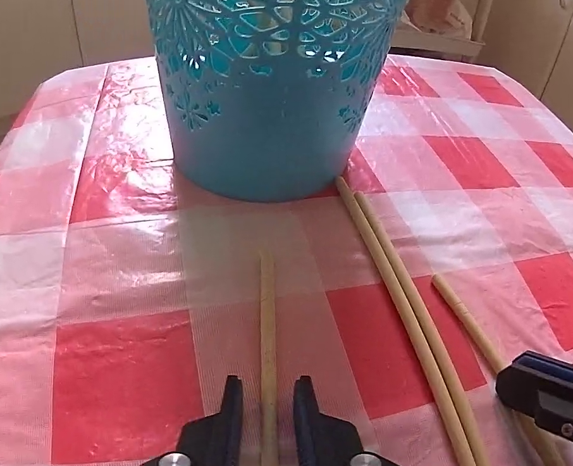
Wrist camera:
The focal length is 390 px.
- Given pixel (172, 218) and the worktop at (114, 385), return the one farther from the camera.
- pixel (172, 218)
- Pixel (219, 75) closer than 300 millimetres to the lens? Reply YES or NO.
- YES
- Let me know whether the teal basket at (265, 37) is farther from the camera than 250 millimetres. Reply YES or NO.
- NO
- Camera distance of pixel (408, 228)? (in millimetres) No need to be exact.
- 190 millimetres
- How far away from the viewer does pixel (215, 125) sit? (in millimetres) No need to be exact.
- 161 millimetres
- i need the depth for pixel (289, 20)
(in millimetres) No need to be exact.
- 120 millimetres
